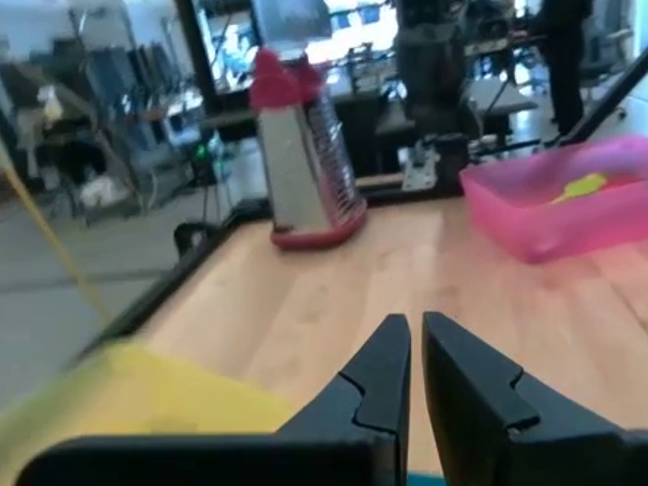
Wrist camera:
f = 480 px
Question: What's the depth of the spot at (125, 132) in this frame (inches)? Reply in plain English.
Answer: The spot at (125, 132) sits 200.4 in from the camera.

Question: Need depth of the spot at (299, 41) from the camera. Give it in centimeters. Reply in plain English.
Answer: Looking through the camera, the spot at (299, 41) is about 117.2 cm away.

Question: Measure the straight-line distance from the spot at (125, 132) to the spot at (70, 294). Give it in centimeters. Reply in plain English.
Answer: The spot at (70, 294) lies at a distance from the spot at (125, 132) of about 245.7 cm.

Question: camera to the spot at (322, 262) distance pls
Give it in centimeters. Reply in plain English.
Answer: In camera coordinates, the spot at (322, 262) has a depth of 60.2 cm.

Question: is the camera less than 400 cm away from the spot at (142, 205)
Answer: no

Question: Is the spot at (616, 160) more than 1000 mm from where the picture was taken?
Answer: no

